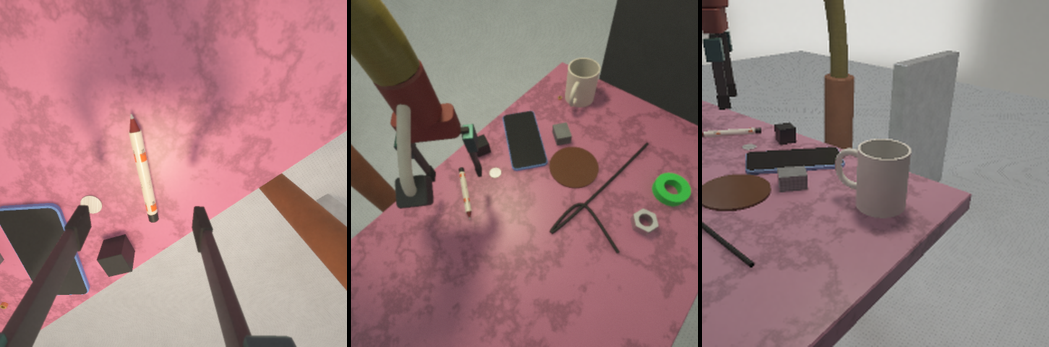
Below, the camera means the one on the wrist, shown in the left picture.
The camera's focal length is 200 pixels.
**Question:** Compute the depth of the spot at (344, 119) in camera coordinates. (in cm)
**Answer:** 19.3 centimetres.

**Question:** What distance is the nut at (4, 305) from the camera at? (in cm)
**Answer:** 28.8 centimetres.

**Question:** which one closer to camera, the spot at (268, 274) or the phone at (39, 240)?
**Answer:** The phone at (39, 240).

